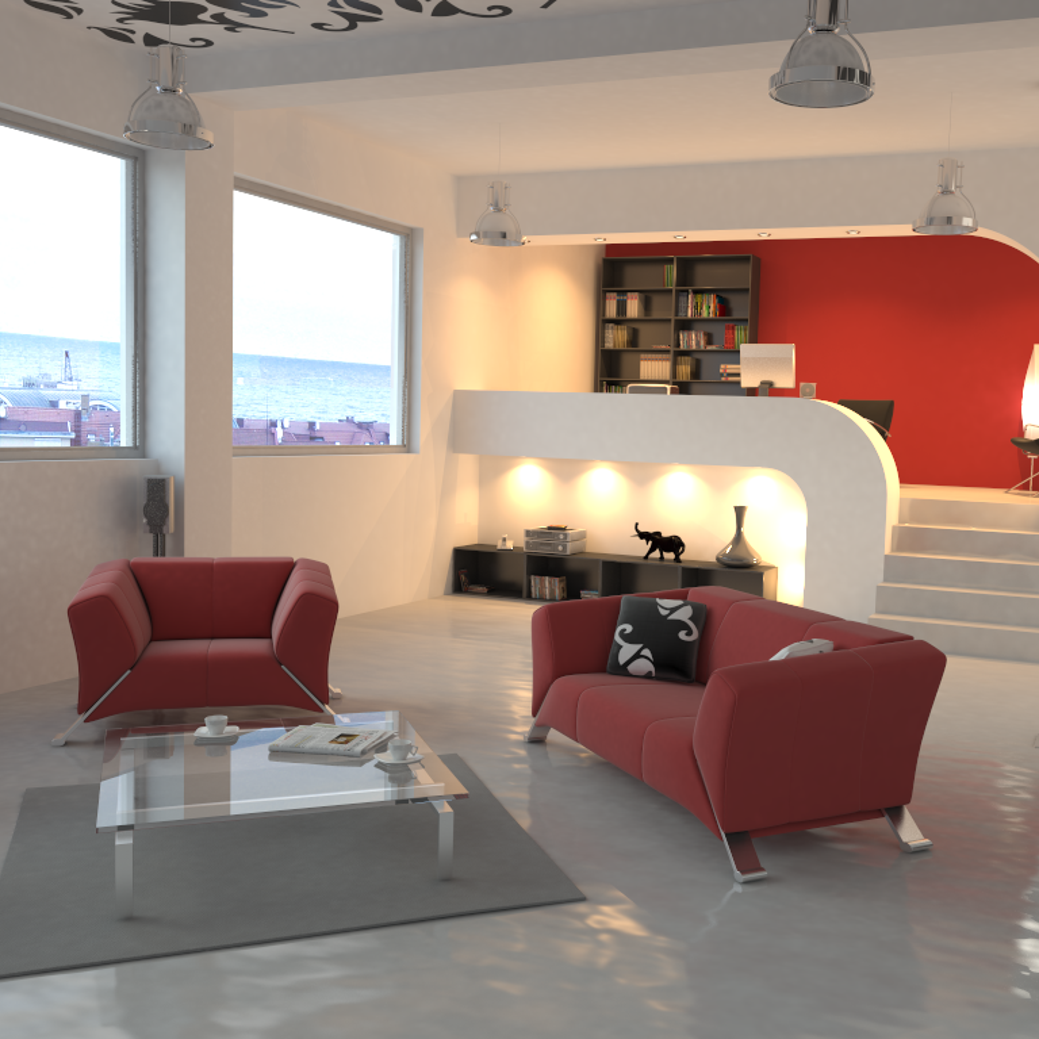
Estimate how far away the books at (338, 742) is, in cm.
439.8
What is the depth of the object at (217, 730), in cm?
446.1
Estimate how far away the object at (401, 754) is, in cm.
421.1
